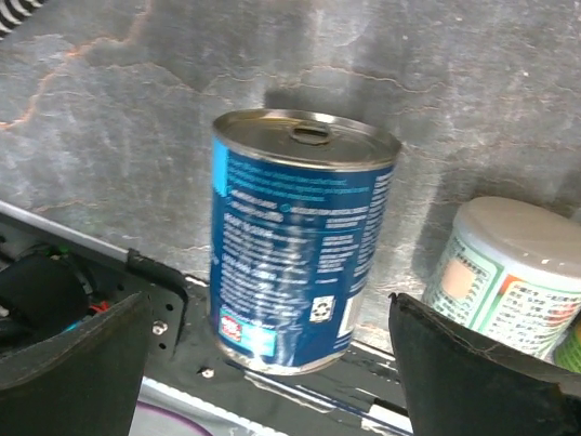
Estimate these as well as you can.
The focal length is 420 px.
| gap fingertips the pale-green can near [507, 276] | 10.3 centimeters |
